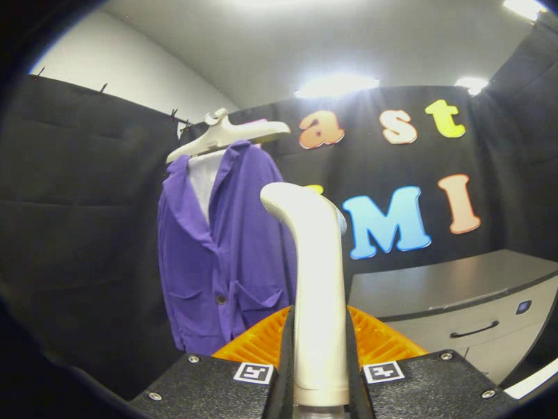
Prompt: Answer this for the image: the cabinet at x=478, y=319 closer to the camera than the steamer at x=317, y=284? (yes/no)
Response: no

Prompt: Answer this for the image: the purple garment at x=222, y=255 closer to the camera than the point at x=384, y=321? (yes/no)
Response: no

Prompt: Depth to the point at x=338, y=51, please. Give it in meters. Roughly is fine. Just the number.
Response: 2.06

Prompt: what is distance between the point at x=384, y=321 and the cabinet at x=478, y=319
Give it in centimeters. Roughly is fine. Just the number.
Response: 20

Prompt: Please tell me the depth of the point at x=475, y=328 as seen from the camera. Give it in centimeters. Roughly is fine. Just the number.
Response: 25

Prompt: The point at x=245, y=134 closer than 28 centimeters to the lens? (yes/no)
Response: no

